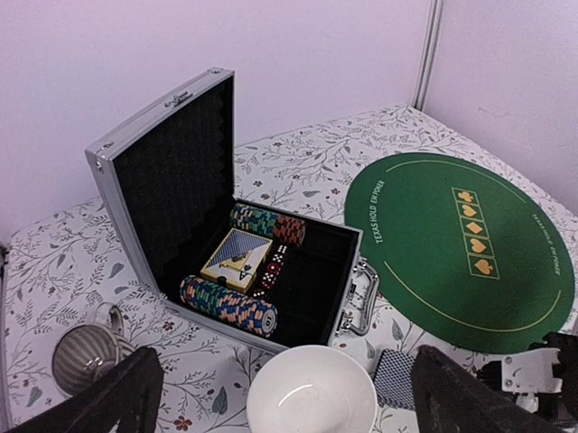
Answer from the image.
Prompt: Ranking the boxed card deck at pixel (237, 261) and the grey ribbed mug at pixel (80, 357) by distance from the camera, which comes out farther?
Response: the boxed card deck

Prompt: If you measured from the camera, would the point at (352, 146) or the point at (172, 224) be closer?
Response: the point at (172, 224)

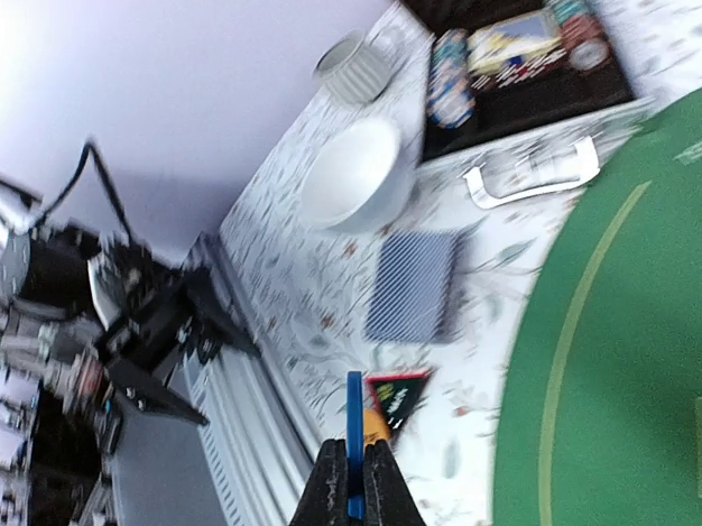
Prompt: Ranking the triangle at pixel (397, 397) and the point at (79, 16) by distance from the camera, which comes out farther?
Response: the point at (79, 16)

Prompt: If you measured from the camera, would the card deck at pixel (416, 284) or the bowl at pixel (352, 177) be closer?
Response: the card deck

